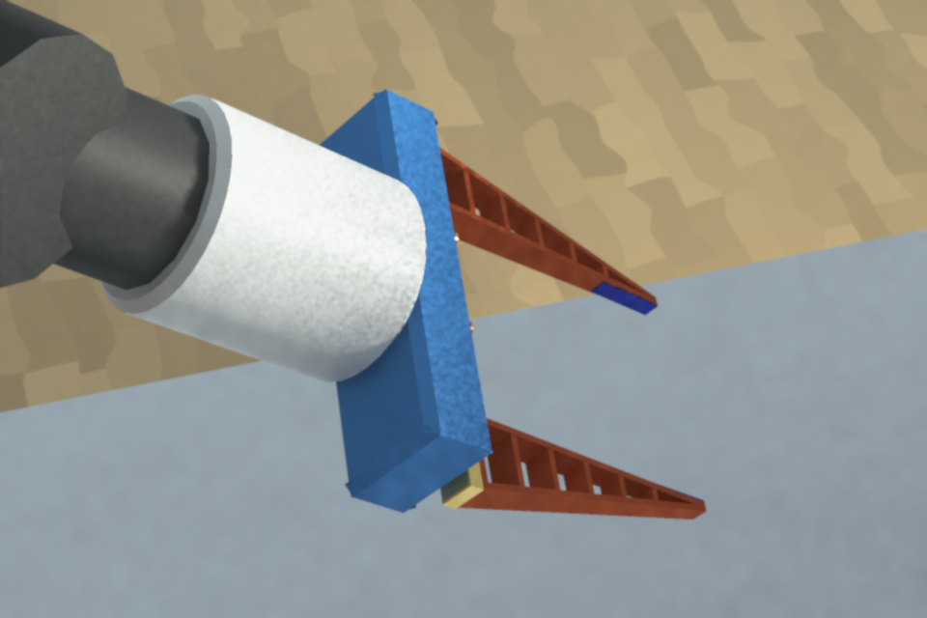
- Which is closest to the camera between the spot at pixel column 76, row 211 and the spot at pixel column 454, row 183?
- The closer one is the spot at pixel column 76, row 211.
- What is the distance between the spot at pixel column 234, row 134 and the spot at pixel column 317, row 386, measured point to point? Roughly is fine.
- That's roughly 54 centimetres.
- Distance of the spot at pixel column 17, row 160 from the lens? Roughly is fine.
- Approximately 50 centimetres.
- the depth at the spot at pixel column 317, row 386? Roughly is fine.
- Roughly 108 centimetres from the viewpoint.
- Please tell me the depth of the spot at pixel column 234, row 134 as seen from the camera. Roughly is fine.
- It's 55 centimetres away.
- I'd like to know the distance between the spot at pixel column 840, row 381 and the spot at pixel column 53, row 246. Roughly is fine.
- It's about 65 centimetres.
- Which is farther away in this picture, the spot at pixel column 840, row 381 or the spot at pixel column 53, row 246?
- The spot at pixel column 840, row 381, by depth.
